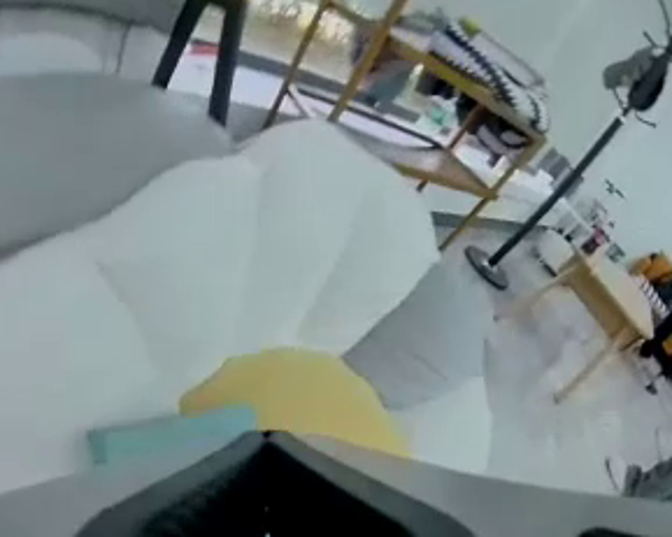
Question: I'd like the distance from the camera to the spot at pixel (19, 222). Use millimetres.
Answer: Estimated at 233 millimetres.

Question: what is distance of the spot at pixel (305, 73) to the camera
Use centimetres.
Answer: Approximately 111 centimetres.

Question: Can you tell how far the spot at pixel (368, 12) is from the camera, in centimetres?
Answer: It's roughly 97 centimetres from the lens.

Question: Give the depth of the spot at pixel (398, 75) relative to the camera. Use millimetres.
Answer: Roughly 1310 millimetres from the viewpoint.

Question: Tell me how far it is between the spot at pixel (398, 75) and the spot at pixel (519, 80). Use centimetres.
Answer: Somewhere around 71 centimetres.

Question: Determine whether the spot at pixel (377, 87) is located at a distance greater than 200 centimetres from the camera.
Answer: no

